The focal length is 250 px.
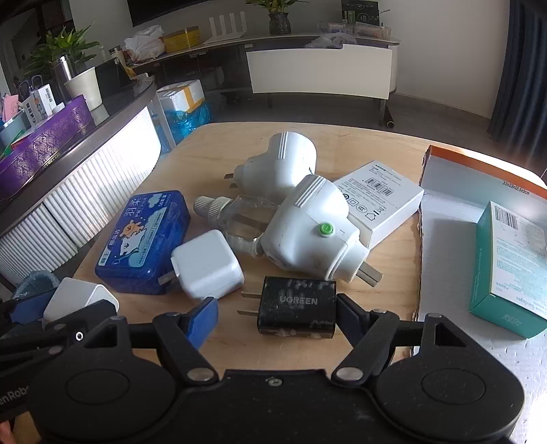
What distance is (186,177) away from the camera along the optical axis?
27.3cm

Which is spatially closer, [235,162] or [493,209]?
[493,209]

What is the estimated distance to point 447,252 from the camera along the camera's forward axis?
16.9 centimetres

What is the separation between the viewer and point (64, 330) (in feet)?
0.281

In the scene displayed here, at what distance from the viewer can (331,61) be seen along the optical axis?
79.3 centimetres

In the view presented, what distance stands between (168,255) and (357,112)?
1290 millimetres

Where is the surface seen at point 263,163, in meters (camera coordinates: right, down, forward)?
(-0.009, -0.060, 0.194)

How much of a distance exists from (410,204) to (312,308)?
0.382 ft

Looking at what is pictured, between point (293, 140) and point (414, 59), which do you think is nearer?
point (293, 140)

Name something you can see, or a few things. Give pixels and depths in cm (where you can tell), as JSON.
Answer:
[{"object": "teal box", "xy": [509, 260]}, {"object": "black UGREEN charger", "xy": [296, 307], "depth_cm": 14.0}, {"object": "cardboard tray", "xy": [444, 212], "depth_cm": 19.4}, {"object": "small white charger", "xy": [205, 263], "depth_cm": 15.8}, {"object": "blue box", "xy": [144, 243], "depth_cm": 17.0}, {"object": "flat white box", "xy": [379, 198], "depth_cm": 18.1}]

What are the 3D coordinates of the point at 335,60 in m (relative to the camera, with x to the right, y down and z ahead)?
(0.234, -0.688, 0.783)

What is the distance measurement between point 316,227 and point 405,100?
1500mm

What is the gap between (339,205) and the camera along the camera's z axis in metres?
0.154

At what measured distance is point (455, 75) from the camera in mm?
924

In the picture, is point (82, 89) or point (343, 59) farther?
point (343, 59)

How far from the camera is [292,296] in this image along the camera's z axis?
144 millimetres

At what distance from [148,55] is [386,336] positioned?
1579 mm

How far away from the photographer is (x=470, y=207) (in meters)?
0.193
